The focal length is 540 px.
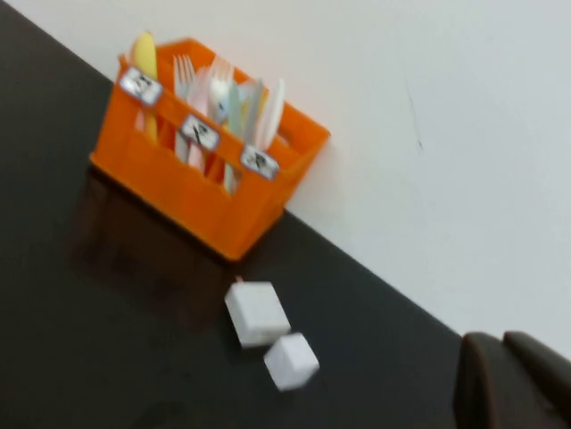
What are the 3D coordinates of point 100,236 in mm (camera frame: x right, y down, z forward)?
(-168, 9, 499)

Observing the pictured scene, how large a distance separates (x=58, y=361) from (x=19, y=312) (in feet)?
0.165

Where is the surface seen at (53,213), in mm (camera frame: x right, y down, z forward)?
(-208, -12, 494)

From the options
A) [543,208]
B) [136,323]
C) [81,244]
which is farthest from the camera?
[543,208]

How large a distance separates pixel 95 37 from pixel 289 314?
1.457ft

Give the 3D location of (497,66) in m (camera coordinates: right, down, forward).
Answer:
(0.206, -0.154, 0.526)

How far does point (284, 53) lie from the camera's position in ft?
2.001

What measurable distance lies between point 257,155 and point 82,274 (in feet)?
0.590

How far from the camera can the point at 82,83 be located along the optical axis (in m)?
0.660

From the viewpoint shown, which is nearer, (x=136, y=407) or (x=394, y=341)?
(x=136, y=407)

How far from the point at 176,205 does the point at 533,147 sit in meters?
0.361

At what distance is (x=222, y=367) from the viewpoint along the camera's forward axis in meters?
0.456

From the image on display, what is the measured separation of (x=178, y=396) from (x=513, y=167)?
39.2 centimetres

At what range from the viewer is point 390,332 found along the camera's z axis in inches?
23.24

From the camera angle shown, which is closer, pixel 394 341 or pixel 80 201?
pixel 80 201

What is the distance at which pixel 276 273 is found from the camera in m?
0.573

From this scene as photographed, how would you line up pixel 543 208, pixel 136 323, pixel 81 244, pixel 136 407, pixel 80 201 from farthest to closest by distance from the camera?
pixel 543 208 > pixel 80 201 > pixel 81 244 > pixel 136 323 > pixel 136 407

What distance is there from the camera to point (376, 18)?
0.557 m

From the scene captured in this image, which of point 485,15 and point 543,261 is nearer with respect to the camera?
point 485,15

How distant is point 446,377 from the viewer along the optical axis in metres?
0.579

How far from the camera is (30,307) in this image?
1.367ft

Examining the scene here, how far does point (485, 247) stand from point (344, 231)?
0.525ft

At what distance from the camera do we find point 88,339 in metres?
0.420
